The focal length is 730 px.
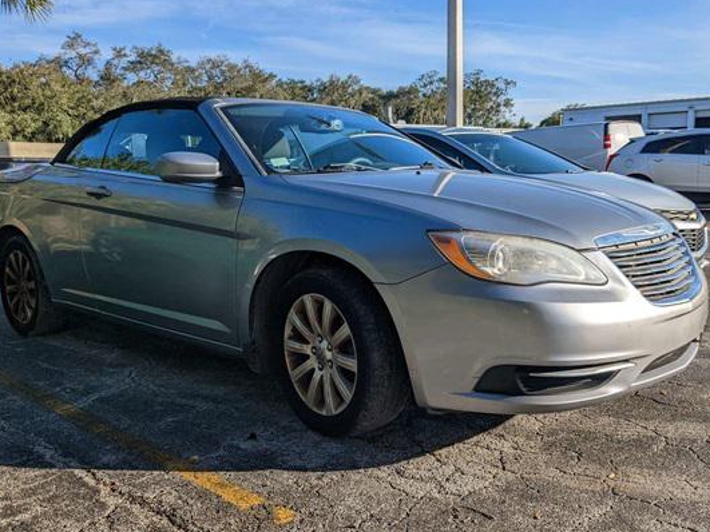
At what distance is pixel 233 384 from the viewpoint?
4.22m

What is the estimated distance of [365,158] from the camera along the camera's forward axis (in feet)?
13.6

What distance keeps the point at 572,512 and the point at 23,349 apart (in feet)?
12.8

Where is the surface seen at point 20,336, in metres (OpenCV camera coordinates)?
(-2.42, 0.51, 5.38)

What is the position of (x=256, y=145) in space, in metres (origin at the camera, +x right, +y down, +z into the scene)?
(-0.52, -0.64, 3.88)

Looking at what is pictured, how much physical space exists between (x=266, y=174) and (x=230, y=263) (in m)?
0.48

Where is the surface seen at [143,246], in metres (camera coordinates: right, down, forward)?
(-1.17, -0.11, 4.11)

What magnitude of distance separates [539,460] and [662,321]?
0.78m

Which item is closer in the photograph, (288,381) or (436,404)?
(436,404)

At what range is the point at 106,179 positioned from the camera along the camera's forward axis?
14.7 ft

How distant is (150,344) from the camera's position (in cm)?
510

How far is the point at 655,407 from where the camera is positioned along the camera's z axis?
3694 mm

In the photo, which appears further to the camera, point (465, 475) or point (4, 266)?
point (4, 266)

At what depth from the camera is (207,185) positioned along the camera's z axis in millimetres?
3799

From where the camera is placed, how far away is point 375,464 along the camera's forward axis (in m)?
3.12

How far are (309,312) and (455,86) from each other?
13.5 metres

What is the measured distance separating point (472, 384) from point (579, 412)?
3.59ft

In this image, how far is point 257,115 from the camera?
4156mm

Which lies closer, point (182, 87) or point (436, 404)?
point (436, 404)

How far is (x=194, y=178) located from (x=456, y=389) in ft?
5.53

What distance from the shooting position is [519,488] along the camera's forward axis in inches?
113

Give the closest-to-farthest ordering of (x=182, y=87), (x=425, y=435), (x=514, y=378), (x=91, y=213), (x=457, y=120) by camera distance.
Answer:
(x=514, y=378) → (x=425, y=435) → (x=91, y=213) → (x=457, y=120) → (x=182, y=87)

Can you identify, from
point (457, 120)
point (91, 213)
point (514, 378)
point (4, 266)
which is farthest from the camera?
point (457, 120)
